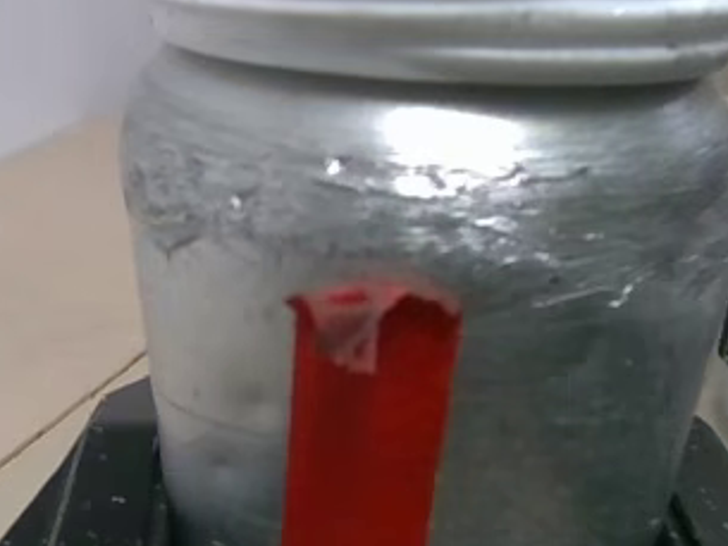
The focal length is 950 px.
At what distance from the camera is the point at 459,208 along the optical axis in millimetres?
56

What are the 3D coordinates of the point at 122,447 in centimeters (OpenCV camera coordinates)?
(-1.9, 1.4, 7.2)

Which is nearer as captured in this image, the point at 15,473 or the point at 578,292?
the point at 578,292

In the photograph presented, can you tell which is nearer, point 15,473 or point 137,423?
point 137,423

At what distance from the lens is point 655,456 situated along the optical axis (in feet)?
0.21

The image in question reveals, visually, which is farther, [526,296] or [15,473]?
[15,473]

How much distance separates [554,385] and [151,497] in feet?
0.10

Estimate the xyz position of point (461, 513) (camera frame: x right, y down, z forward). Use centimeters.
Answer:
(0.6, 1.6, 6.0)

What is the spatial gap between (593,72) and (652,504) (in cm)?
3.0

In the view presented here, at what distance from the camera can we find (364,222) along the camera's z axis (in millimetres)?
56

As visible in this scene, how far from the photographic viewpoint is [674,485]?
70mm

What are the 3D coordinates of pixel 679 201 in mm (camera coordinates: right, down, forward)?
(20, -4, 61)

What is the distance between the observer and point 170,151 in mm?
61

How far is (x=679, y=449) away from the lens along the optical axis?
6.8cm

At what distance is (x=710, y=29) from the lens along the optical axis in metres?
0.06

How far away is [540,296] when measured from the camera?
5.7 centimetres

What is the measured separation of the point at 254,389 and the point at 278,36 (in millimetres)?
22

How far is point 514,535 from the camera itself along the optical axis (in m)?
0.06
